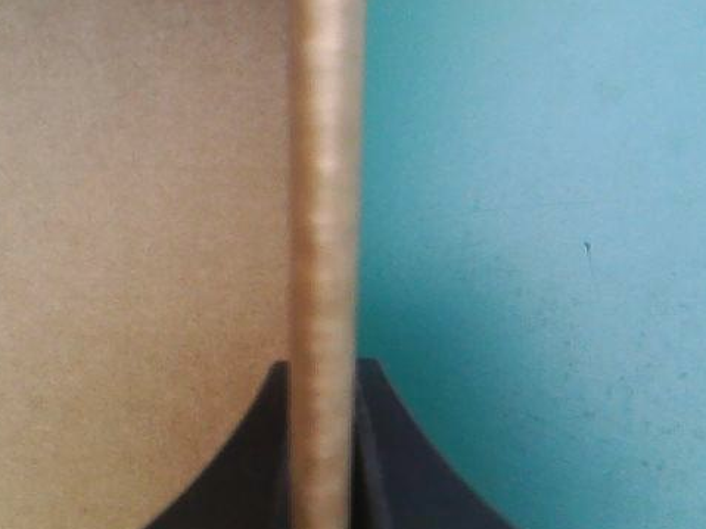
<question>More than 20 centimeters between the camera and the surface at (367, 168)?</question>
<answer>yes</answer>
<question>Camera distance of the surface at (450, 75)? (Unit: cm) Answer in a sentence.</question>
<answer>The distance from the camera to the surface at (450, 75) is 35.2 centimeters.</answer>
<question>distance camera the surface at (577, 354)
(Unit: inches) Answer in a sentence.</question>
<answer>The depth of the surface at (577, 354) is 12.3 inches.</answer>
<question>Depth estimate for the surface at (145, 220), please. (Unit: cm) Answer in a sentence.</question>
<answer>From where the picture was taken, the surface at (145, 220) is about 16.3 centimeters away.</answer>
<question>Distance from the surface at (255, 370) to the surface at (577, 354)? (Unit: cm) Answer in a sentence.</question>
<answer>A string stretched from the surface at (577, 354) to the surface at (255, 370) would measure 18.4 centimeters.</answer>
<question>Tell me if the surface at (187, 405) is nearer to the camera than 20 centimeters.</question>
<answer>yes</answer>
